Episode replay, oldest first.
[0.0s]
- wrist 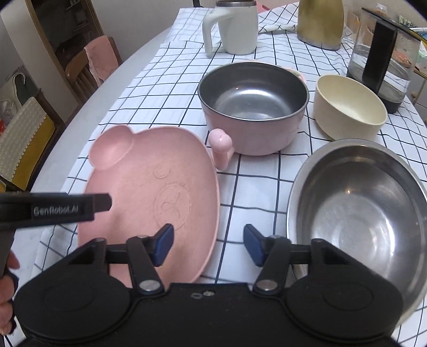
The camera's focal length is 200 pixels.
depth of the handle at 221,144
158 mm
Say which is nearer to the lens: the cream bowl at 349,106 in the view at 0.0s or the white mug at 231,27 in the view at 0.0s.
The cream bowl
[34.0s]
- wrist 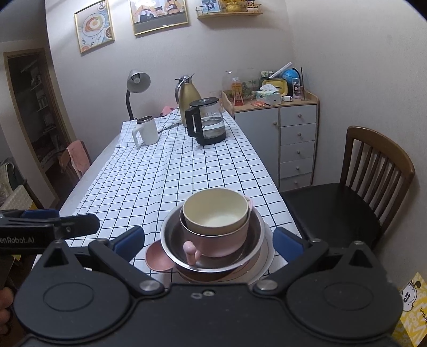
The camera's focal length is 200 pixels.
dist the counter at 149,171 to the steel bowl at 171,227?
422 mm
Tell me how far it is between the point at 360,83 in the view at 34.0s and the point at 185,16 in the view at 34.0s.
1163 mm
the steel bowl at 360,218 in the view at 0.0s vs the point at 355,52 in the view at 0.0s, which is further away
The point at 355,52 in the view at 0.0s
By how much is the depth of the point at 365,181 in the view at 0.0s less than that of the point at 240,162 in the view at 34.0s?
506 mm
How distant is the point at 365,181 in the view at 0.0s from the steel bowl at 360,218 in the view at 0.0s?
42 mm
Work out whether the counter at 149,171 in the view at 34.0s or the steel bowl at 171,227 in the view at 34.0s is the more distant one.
The counter
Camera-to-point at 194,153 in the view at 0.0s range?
200 mm
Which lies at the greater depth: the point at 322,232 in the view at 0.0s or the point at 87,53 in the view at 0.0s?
The point at 87,53 in the view at 0.0s
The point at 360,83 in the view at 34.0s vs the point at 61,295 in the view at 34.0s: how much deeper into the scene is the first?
633 mm
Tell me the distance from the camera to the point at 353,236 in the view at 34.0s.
655 mm
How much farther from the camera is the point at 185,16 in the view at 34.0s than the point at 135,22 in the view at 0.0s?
278 mm
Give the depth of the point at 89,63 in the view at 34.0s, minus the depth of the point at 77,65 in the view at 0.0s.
462 mm
